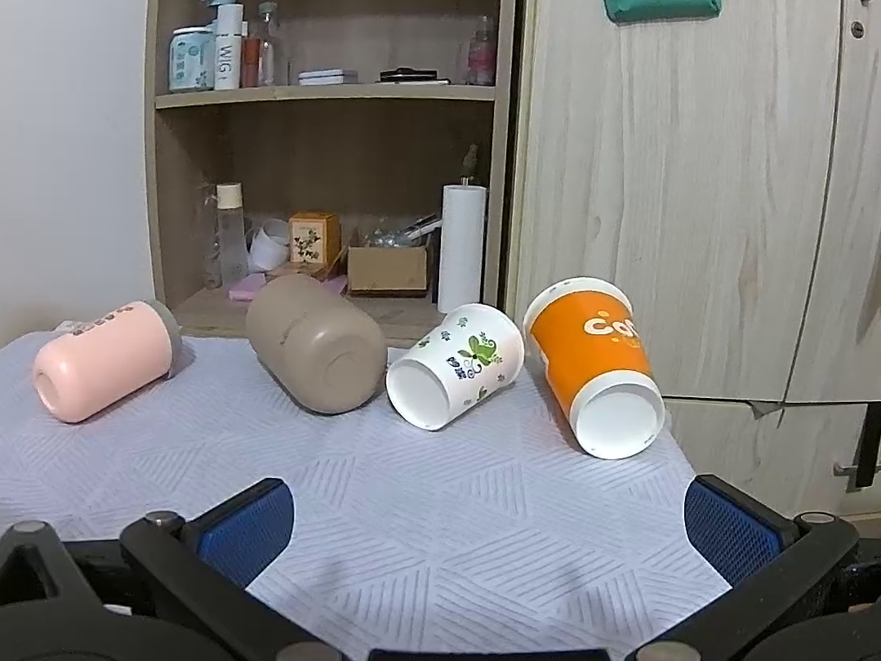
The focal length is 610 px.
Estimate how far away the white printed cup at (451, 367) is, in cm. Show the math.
Actual size ≈ 10.1 cm
Endpoints: (393, 409), (514, 324)
Size in the image = √((514 − 393)² + (409 − 324)²) = 148 px
Distance from the camera = focal length × actual size / size in the image = 610 × 10.1 / 148 = 41.6 cm
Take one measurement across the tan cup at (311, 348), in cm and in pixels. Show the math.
Actual size ≈ 7.5 cm
Endpoints: (277, 383), (355, 306)
Size in the image = √((355 − 277)² + (383 − 306)²) = 110 px
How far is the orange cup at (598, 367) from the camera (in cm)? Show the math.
Actual size ≈ 6.9 cm
Endpoints: (550, 390), (644, 346)
Size in the image = √((644 − 550)² + (390 − 346)²) = 104 px
Distance from the camera = focal length × actual size / size in the image = 610 × 6.9 / 104 = 40.5 cm
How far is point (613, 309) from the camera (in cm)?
43.6
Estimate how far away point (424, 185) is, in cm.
99.3
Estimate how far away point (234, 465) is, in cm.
34.0
